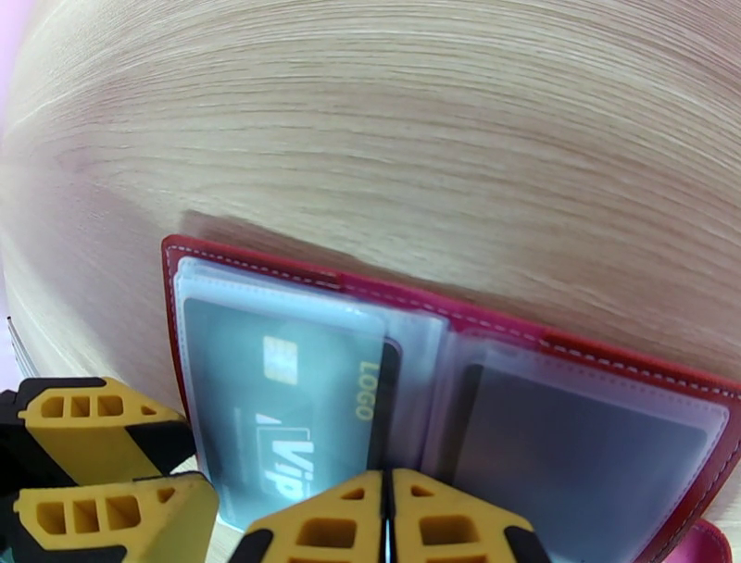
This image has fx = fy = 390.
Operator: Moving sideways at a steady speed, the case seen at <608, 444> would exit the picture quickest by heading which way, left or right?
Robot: Right
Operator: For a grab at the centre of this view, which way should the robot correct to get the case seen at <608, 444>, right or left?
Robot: Right
